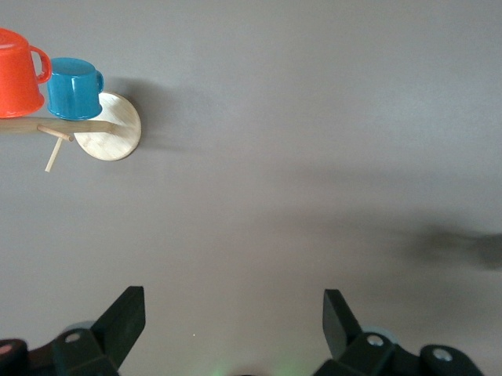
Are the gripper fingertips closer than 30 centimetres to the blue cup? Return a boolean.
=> false
